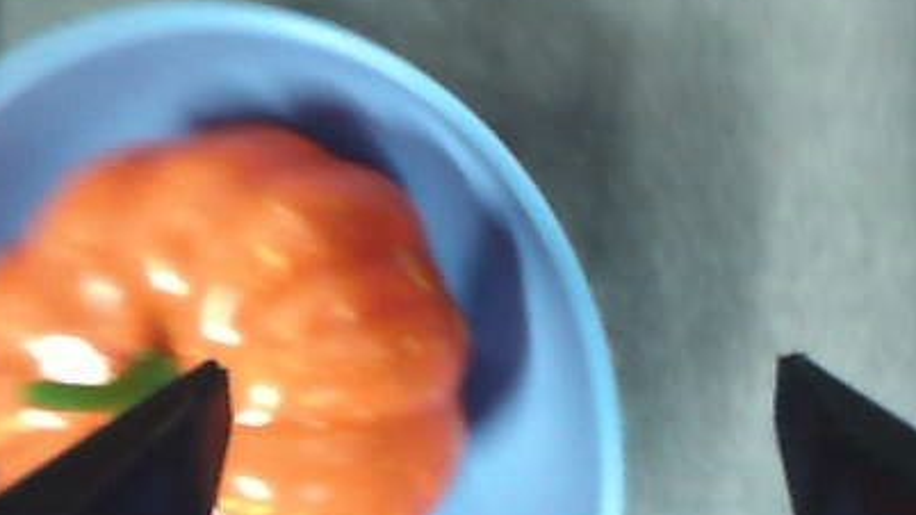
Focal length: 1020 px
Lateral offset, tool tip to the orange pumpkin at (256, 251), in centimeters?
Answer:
3.6 centimeters left
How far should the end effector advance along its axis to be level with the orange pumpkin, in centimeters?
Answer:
3.0 centimeters
